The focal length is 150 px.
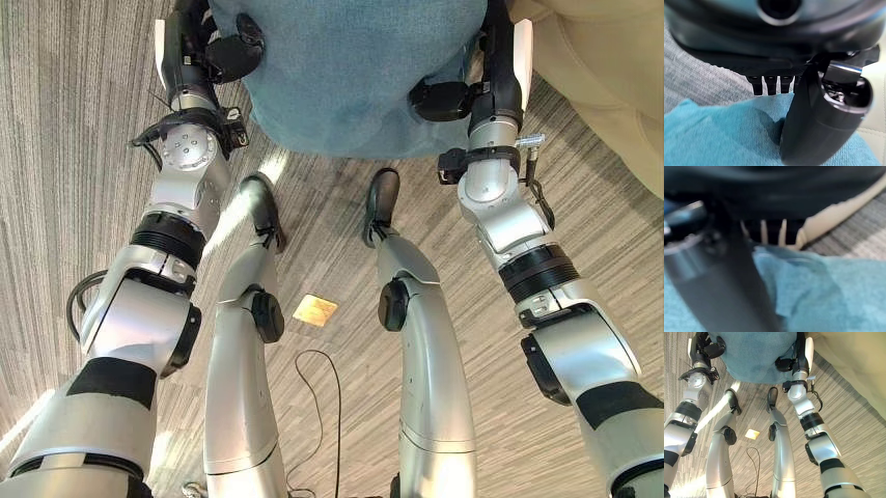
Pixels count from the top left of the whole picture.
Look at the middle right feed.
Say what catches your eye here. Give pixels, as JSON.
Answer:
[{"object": "cushion", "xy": [868, 305]}]

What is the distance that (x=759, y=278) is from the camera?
7.6 centimetres

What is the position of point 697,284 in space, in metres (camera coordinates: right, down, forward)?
(-0.030, 0.014, 0.055)

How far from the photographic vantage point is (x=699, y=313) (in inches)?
2.43

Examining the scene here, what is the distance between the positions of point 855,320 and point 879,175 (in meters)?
0.114

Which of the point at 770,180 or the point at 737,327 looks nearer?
the point at 770,180

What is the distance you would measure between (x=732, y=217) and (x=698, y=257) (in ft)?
0.072

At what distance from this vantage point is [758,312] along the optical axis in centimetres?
7.4

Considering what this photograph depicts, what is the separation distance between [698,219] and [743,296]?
1.49 inches

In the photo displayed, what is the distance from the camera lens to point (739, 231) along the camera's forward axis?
0.065 m

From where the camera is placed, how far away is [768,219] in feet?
0.226

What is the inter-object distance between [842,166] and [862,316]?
12.6cm

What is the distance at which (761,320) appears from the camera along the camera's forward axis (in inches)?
2.98

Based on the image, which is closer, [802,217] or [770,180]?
[770,180]

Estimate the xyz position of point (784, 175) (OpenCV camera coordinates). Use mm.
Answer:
(3, -24, 48)

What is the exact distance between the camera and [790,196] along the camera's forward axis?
0.056 m

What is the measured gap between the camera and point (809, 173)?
4.8 centimetres
